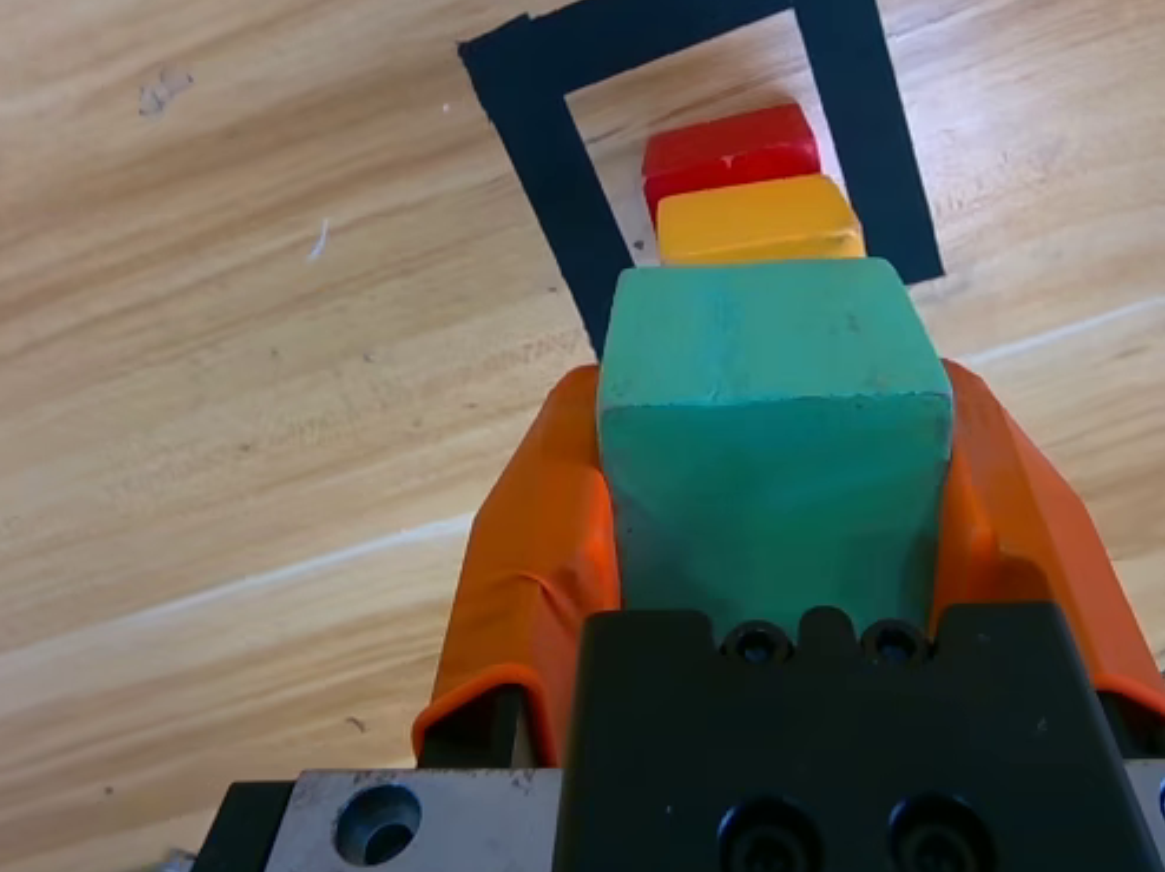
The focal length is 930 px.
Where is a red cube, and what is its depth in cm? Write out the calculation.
Location: (767, 144)
Endpoints: (645, 180), (810, 132)
Span in the image = √((810 − 645)² + (180 − 132)²) = 172 px
Physical span ≈ 3.9 cm
Distance = focal length × physical span / span in the image = 930 × 3.9 / 172 = 21.1 cm
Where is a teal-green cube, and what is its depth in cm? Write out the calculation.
Location: (772, 394)
Endpoints: (602, 447), (949, 447)
Span in the image = 949 − 602 = 347 px
Physical span ≈ 4.2 cm
Distance = focal length × physical span / span in the image = 930 × 4.2 / 347 = 11.3 cm
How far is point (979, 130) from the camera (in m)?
0.245
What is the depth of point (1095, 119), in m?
0.244
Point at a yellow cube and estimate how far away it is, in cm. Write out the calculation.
Location: (788, 218)
Endpoints: (658, 224), (853, 215)
Span in the image = √((853 − 658)² + (224 − 215)²) = 195 px
Physical span ≈ 3.8 cm
Distance = focal length × physical span / span in the image = 930 × 3.8 / 195 = 18.1 cm
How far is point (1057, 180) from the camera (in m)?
0.251
